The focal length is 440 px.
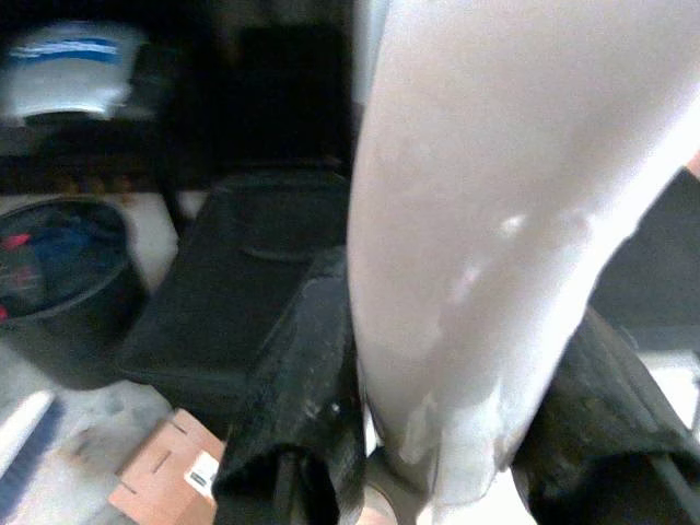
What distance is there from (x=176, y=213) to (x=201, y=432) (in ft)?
1.367

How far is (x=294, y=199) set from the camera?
2.920 ft

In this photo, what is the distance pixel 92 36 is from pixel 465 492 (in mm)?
848

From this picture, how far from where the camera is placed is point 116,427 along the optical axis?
0.796m

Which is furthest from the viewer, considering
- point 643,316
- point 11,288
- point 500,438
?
point 11,288

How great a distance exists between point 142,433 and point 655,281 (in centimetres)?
83.8

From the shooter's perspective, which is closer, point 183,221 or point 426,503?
point 426,503

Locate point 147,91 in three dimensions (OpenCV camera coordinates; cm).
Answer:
(-32.2, -26.2, 69.0)

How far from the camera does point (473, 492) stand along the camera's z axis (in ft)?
0.219

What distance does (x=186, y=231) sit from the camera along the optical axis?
0.824m

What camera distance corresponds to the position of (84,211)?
81.8 cm

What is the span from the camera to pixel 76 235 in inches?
31.11

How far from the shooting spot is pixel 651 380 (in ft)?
0.194

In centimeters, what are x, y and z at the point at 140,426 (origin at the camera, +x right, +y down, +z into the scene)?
(-38.5, 30.6, 80.0)

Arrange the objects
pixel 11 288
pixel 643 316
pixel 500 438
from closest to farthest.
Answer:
pixel 500 438
pixel 643 316
pixel 11 288

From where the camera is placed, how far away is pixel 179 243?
803mm

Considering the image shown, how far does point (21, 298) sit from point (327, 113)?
25.39 inches

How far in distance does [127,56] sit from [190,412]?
1.920 feet

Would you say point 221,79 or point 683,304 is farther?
point 221,79

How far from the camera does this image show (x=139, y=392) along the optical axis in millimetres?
848

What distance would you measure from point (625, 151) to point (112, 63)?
2.605ft

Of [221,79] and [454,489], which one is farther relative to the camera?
[221,79]

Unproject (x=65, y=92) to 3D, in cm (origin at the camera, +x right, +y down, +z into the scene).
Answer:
(-41.1, -23.7, 62.8)
